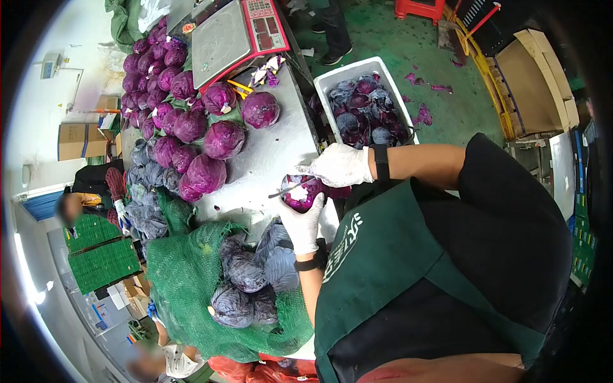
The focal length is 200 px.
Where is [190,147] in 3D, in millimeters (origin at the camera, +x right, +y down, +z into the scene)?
(-394, -140, 595)

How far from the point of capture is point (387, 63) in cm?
110.0

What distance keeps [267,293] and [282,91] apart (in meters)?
0.609

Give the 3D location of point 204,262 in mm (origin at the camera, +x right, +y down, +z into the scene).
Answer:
(-301, 228, 511)

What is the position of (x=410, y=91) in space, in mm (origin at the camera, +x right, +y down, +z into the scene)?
(728, -650, 1072)

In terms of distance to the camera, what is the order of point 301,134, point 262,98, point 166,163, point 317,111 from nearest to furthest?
point 262,98 → point 301,134 → point 166,163 → point 317,111

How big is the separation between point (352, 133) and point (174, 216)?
0.932 metres

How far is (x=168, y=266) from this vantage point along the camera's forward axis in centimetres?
49.5

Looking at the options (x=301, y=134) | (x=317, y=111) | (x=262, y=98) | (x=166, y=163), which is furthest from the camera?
(x=317, y=111)

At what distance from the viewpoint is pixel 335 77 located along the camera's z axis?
3.209ft

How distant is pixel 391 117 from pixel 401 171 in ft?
2.684

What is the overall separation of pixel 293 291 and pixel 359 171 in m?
0.393

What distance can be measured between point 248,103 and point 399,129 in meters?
0.814

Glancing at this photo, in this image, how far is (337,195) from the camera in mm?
518

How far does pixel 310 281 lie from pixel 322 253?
64 mm

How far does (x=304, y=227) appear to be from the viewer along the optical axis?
39.0cm

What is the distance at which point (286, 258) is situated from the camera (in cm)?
55.8

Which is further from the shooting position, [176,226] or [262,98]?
[176,226]

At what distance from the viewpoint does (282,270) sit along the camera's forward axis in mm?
546

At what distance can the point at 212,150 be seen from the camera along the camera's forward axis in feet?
1.537

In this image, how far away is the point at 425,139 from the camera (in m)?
1.099

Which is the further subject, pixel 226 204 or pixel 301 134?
pixel 226 204

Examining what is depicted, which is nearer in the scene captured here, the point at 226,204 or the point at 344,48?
the point at 226,204
